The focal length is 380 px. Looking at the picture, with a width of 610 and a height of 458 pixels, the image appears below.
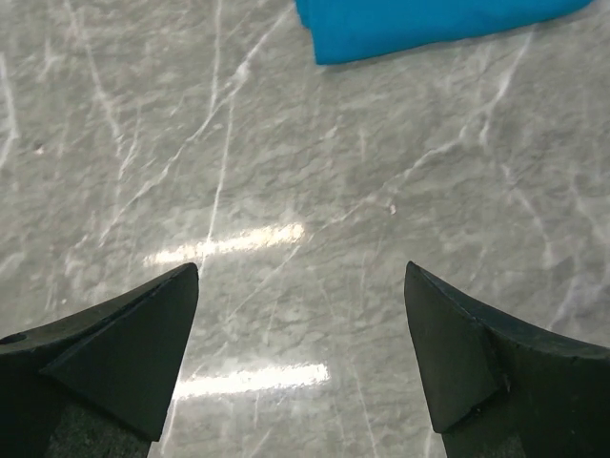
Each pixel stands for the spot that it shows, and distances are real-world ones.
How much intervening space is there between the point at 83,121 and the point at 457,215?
370mm

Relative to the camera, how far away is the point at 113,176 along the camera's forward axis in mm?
364

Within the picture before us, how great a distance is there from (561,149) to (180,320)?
29.3 cm

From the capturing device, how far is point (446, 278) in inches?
11.48

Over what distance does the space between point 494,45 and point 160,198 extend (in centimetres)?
31.6

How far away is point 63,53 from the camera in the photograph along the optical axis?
38.8 cm

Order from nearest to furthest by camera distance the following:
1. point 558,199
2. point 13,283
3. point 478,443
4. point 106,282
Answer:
point 478,443, point 558,199, point 106,282, point 13,283

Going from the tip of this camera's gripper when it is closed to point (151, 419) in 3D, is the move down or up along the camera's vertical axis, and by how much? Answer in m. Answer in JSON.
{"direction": "down", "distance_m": 0.037}

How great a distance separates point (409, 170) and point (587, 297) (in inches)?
6.28

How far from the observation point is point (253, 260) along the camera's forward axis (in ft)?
1.072

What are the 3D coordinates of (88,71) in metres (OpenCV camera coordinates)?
(-0.230, -0.160, 0.380)

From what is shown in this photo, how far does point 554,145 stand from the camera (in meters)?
0.282

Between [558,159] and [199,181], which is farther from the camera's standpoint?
[199,181]

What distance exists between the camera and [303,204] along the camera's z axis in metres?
0.321

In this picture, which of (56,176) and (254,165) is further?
(56,176)

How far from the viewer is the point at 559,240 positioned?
0.276 m

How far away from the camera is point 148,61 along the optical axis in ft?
1.198

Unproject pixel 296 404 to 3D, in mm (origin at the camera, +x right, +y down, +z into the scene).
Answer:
(-13, 147, 310)

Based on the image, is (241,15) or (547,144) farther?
(241,15)

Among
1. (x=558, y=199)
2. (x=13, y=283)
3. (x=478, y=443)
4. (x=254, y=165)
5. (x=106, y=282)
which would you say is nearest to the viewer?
(x=478, y=443)

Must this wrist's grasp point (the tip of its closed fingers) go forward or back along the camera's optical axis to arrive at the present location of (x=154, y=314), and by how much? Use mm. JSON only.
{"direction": "back", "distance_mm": 40}

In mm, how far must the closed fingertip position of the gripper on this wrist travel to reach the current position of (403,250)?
170

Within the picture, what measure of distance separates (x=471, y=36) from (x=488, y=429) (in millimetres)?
302

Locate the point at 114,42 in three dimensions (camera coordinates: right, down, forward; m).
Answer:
(-0.201, -0.187, 0.375)

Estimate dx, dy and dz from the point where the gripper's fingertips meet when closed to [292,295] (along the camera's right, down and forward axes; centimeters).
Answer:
(-1.2, 3.9, 16.8)

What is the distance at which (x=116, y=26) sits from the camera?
0.376 metres

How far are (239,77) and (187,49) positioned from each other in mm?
65
